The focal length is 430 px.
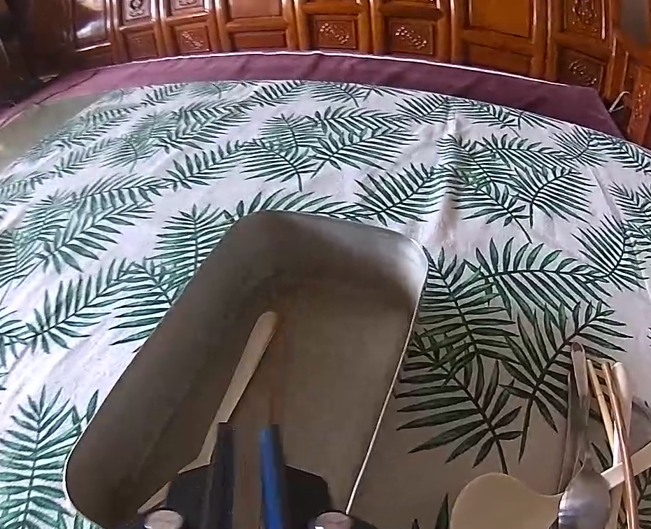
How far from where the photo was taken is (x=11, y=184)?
0.471 m

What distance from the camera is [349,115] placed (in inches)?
19.92

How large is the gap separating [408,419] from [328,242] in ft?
0.385

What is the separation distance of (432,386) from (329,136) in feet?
1.031

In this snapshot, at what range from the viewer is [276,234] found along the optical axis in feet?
0.905

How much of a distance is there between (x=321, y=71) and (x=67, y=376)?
0.926 meters

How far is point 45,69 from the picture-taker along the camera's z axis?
1434 millimetres

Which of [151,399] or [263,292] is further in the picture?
[263,292]

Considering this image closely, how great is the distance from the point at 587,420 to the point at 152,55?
5.173 ft

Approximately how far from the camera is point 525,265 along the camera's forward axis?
309mm

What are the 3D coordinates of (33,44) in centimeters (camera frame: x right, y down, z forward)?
(-116.5, -101.9, 136.5)

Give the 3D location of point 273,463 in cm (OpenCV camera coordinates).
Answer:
(-1.1, 4.7, 9.5)

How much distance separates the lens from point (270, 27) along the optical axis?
117.1cm

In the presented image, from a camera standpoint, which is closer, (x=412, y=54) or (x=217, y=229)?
(x=217, y=229)

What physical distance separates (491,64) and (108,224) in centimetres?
107.0

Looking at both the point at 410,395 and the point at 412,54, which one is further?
the point at 412,54

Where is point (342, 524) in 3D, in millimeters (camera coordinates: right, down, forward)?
(5, 50, 73)

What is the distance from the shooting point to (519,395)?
229 millimetres

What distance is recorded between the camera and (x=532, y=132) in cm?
48.5

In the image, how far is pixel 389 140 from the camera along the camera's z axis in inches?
17.82

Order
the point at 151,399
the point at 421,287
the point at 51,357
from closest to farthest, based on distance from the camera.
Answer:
the point at 151,399 < the point at 421,287 < the point at 51,357

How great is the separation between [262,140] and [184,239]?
180 mm

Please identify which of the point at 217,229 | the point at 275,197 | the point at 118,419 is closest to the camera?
the point at 118,419
